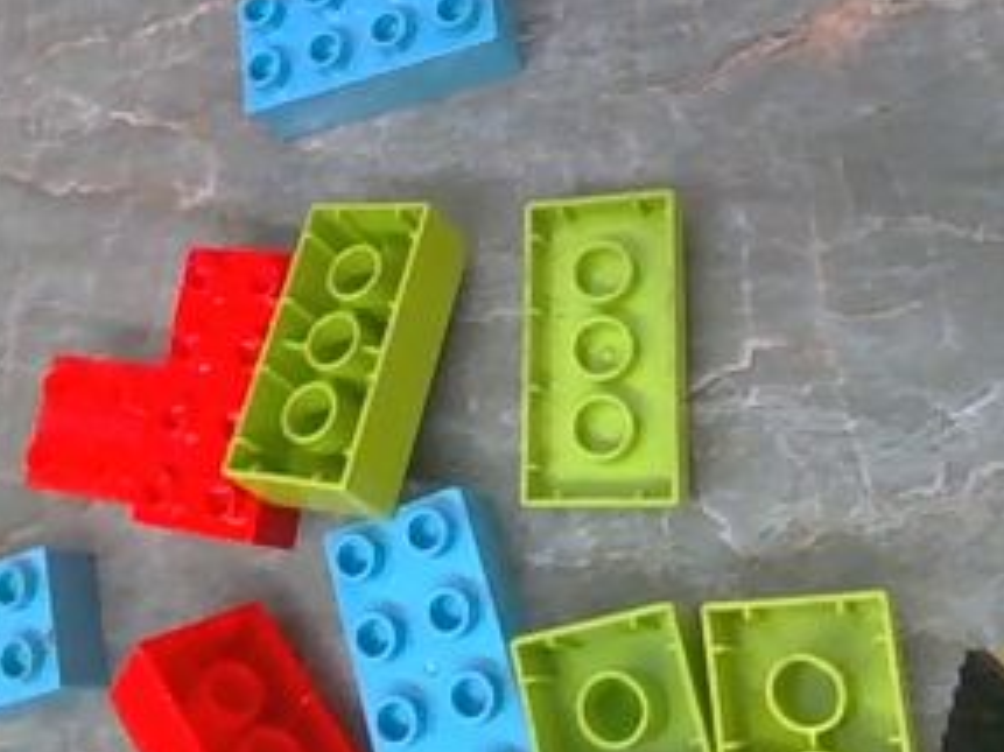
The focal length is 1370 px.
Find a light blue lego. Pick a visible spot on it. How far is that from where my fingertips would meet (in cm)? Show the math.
Where the fingertips would meet: at (387, 712), depth ~ 9.3 cm
Light blue lego: at (425, 603), depth ~ 26.4 cm
Ahead = object depth - fingertip depth = 26.4 - 9.3 = 17.1 cm
Right of the fingertips ~ 0.8 cm
Down from the fingertips ~ 4.3 cm
Total distance = sqrt(ahead**2 + right**2 + down**2) = sqrt(17.1**2 + 0.8**2 + 4.3**2) = 17.7 cm
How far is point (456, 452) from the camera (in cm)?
29.6
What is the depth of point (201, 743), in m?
0.262
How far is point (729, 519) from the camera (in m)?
0.268
